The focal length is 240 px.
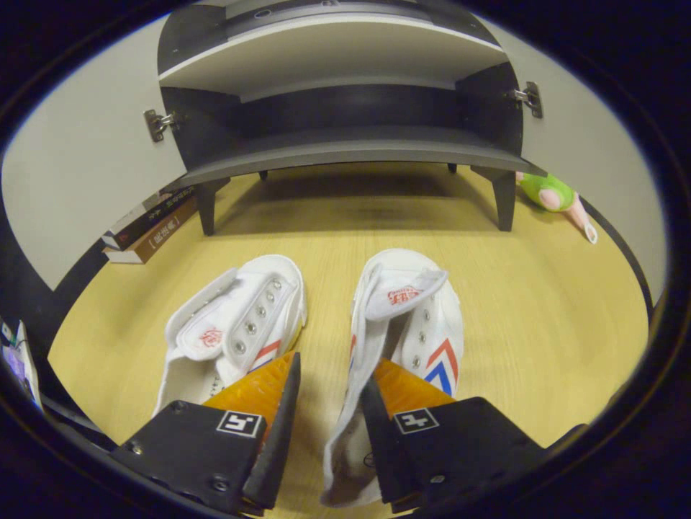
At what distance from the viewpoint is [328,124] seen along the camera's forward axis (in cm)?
41.0

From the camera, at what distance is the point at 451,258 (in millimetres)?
250

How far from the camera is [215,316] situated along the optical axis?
0.429 ft

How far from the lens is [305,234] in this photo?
30.2 centimetres

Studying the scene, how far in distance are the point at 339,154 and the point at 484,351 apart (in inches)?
9.67

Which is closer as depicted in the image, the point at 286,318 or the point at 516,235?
the point at 286,318

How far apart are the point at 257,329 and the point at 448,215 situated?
1.009ft

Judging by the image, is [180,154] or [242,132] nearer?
[180,154]

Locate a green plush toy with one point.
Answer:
(552, 194)

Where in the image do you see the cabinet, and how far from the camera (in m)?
(354, 148), 0.210 m

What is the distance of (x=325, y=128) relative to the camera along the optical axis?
1.233 ft

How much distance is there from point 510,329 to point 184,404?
25.2 cm

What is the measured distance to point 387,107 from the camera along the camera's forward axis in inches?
14.49

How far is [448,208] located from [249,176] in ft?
1.609

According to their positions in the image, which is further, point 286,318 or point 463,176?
point 463,176

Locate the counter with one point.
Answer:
(541, 317)

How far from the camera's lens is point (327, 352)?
0.576ft

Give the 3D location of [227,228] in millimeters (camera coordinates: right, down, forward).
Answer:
(-188, -58, 336)

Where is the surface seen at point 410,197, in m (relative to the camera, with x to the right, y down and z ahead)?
(0.111, -0.116, 0.364)

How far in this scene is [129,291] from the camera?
0.774 feet
